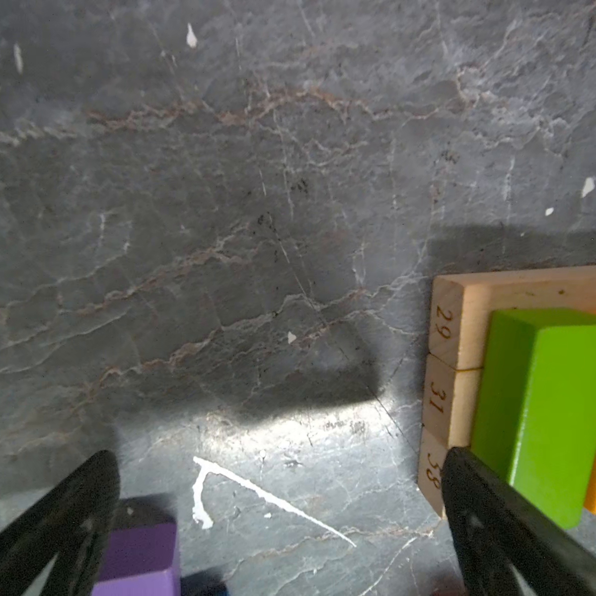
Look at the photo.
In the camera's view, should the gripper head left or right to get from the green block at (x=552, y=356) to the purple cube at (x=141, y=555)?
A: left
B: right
A
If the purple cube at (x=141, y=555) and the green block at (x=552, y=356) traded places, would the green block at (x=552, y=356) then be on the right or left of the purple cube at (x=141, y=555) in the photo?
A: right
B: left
B
